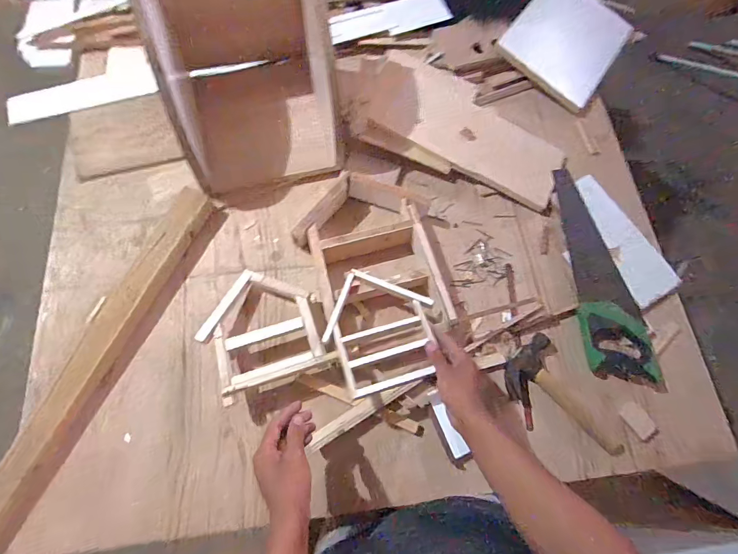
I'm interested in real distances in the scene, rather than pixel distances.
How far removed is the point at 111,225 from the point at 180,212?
0.154m

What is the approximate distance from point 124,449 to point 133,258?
1.088 feet

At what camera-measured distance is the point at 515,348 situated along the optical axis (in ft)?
2.380

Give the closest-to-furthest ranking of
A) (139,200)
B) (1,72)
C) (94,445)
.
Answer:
(94,445), (139,200), (1,72)

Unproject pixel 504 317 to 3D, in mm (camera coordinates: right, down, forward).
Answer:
(260, 77, 747)

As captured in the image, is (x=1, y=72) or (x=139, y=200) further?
(x=1, y=72)

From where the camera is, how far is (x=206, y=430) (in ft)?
2.154

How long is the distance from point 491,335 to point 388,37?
2.376 ft

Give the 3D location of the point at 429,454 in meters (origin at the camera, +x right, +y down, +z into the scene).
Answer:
(0.101, 0.297, 0.651)

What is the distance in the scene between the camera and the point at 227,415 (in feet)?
2.178

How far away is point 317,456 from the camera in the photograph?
647 millimetres

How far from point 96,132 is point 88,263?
273 millimetres

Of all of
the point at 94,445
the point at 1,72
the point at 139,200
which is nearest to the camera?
the point at 94,445

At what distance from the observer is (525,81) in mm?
930

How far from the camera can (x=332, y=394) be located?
0.674 metres

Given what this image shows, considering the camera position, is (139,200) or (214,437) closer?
(214,437)

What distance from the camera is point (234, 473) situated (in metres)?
0.635

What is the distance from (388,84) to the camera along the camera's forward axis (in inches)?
32.34

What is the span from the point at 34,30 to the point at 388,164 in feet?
2.919

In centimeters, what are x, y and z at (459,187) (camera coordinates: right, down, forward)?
(19.5, -19.2, 83.4)

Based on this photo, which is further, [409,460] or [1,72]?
[1,72]

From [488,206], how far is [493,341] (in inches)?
11.37

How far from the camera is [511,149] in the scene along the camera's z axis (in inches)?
33.61
